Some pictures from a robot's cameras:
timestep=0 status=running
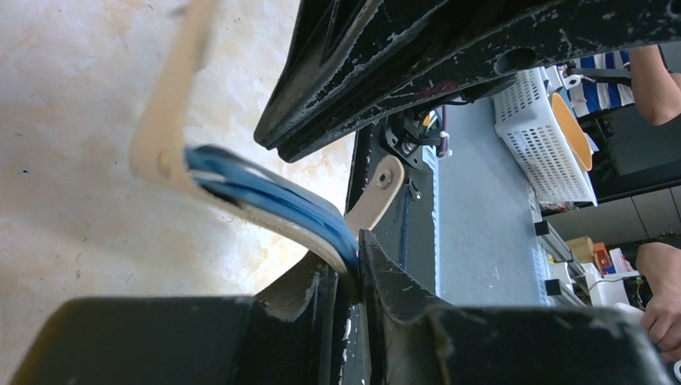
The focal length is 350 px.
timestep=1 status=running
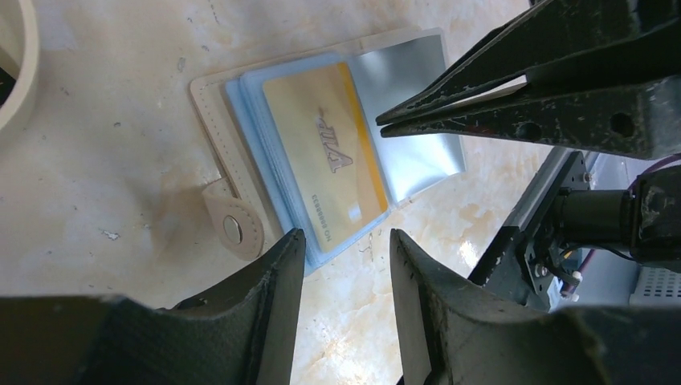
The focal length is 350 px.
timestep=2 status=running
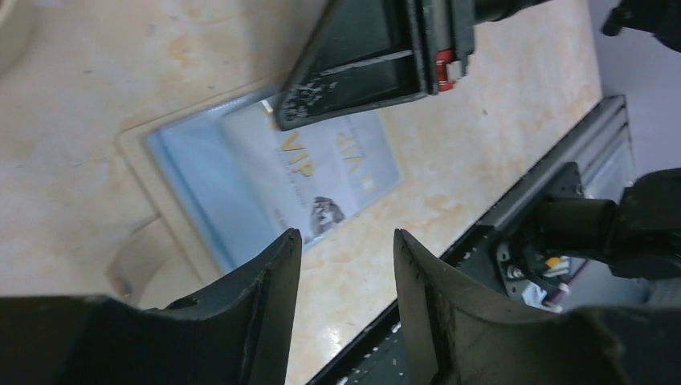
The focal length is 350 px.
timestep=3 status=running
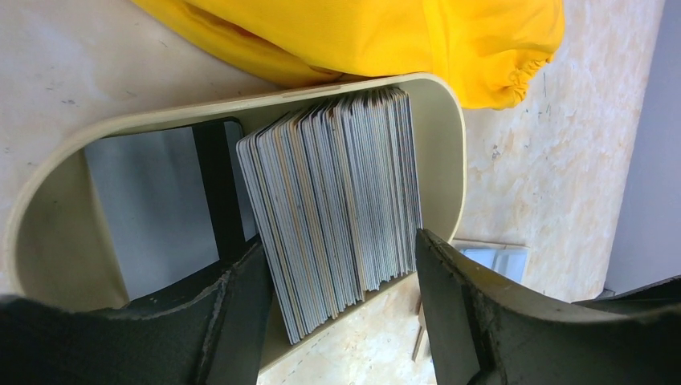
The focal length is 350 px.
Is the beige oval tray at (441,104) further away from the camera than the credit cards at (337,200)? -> Yes
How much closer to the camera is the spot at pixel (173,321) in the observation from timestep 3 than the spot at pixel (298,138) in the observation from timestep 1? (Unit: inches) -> 3.9 inches
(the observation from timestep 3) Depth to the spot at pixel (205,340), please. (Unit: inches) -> 2.9 inches
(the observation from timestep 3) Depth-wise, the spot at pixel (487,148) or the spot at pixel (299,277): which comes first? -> The spot at pixel (299,277)
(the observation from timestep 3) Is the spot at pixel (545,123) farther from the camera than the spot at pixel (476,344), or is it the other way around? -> The spot at pixel (545,123)
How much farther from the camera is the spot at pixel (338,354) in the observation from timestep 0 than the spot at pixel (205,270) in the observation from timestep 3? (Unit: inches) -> 5.6 inches
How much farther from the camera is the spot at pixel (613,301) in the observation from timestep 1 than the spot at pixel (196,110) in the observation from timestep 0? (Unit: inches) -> 13.0 inches
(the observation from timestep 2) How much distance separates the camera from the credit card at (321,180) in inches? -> 8.5 inches
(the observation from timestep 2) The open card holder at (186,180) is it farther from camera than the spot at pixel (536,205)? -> No
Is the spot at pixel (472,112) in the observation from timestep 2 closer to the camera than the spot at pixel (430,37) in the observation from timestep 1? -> No
